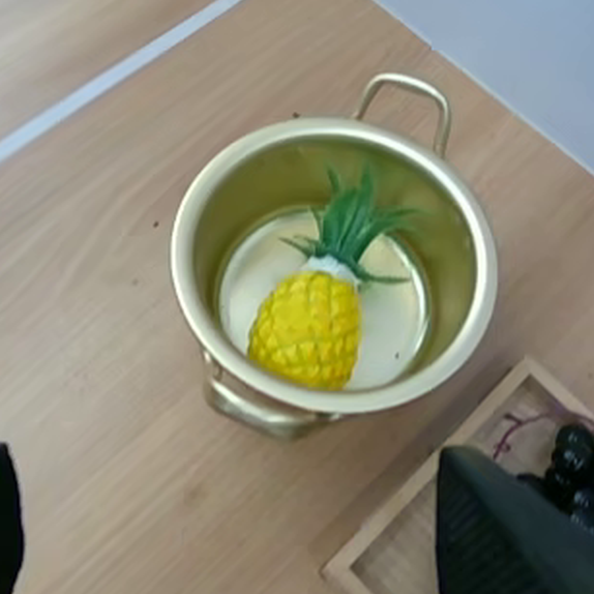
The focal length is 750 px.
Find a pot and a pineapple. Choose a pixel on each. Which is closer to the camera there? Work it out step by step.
Pot: pixel (271, 175), depth ~ 42.5 cm
Pineapple: pixel (310, 326), depth ~ 37.7 cm
Depths: 37.7 < 42.5
Answer: pineapple
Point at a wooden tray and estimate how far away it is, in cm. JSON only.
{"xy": [382, 567], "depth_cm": 37.7}
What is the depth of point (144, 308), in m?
0.434
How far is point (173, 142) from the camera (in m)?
0.486
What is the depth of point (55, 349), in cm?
41.9
